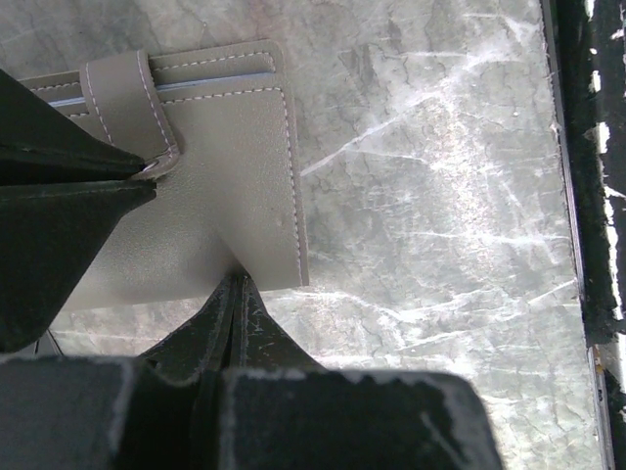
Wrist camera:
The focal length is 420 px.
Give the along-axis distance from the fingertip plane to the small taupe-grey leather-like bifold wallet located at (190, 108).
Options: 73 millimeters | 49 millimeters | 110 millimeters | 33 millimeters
33 millimeters
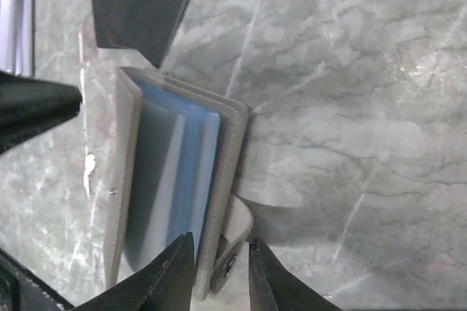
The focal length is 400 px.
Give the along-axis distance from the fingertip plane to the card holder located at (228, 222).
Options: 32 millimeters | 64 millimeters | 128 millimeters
32 millimeters
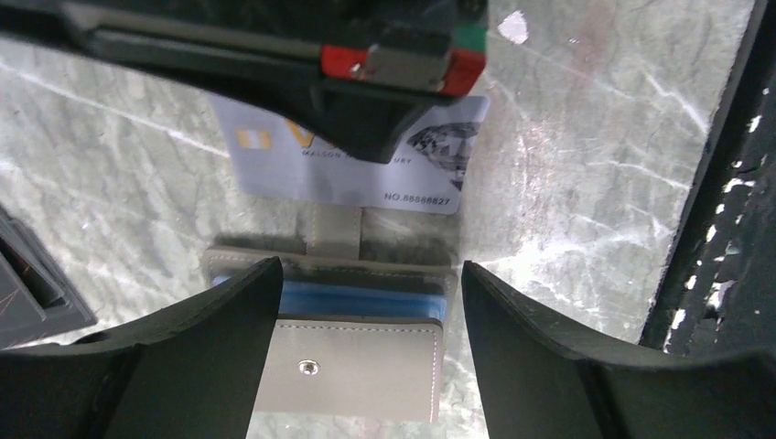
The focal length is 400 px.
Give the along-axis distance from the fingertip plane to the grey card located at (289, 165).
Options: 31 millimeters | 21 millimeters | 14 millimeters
31 millimeters
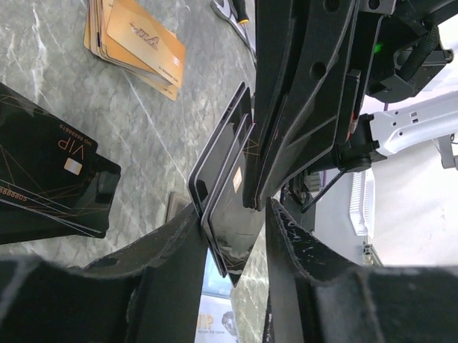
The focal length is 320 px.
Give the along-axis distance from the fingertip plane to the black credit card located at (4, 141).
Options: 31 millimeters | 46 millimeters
46 millimeters
